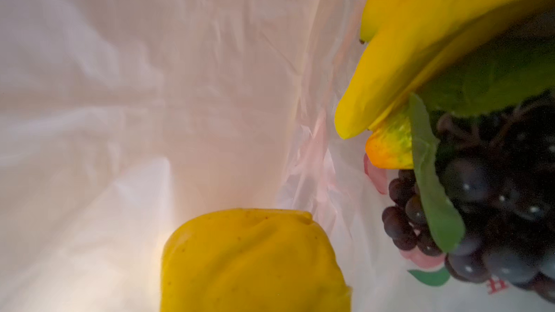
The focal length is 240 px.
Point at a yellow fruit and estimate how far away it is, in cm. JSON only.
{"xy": [255, 291], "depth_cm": 6.5}
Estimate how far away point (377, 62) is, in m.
0.147
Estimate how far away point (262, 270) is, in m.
0.068
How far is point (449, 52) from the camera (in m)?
0.117
